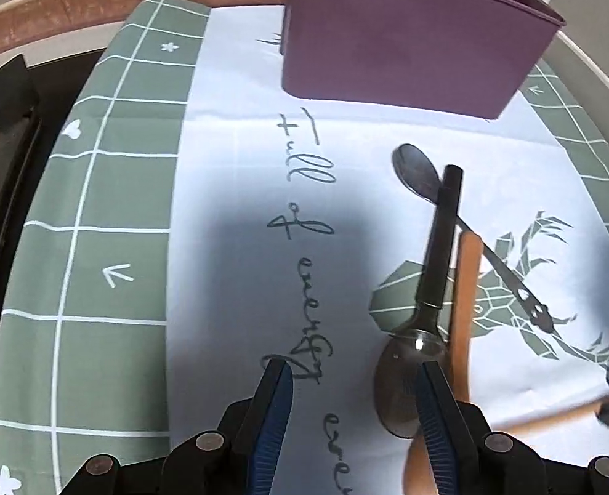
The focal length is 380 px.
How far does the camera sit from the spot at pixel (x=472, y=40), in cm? about 20.4 cm
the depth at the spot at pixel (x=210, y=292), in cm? about 16.4 cm
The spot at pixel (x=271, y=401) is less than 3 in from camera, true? nope
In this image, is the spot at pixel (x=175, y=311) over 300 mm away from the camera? nope
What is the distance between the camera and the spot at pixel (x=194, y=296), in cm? about 16.2 cm
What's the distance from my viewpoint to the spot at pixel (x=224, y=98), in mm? about 232 mm
